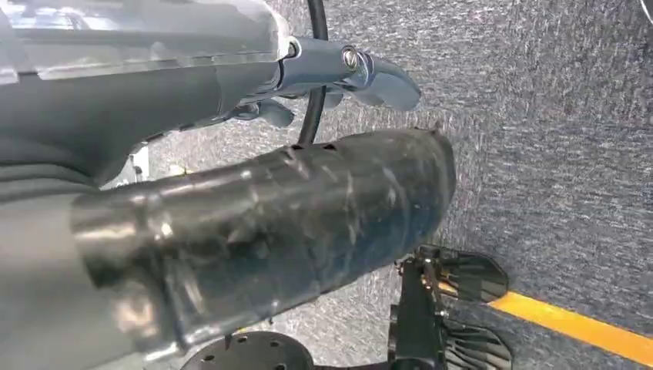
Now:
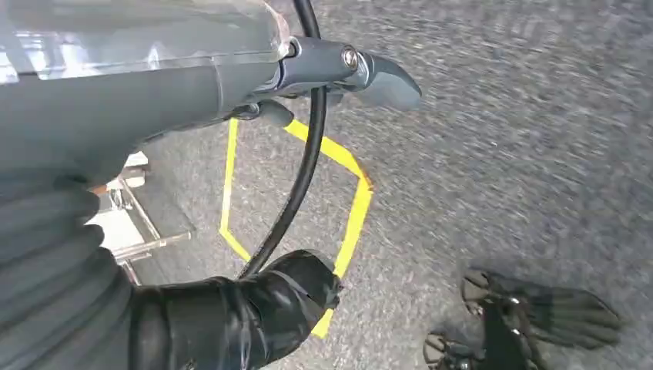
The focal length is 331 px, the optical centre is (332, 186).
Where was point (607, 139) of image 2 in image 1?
[570, 141]
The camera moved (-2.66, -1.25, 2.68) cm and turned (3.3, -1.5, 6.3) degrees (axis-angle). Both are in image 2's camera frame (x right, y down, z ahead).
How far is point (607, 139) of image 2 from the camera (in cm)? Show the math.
In image 1: (570, 141)
Lens distortion: small
With the camera's turn undone = (570, 141) rotated by (-3.3, 1.5, -6.3) degrees = (576, 133)
Parallax in x = 576 − 607 = -31 px
Pixels from centre = 576 − 332 = 244 px
Depth = (focal length × move right − pixels from centre × move ahead) / parallax = (331 × (-2.66) − 244 × 2.68) / (-31) = (-880.46 − 653.92) / (-31) = -1534.38 / (-31) = 49.5 cm
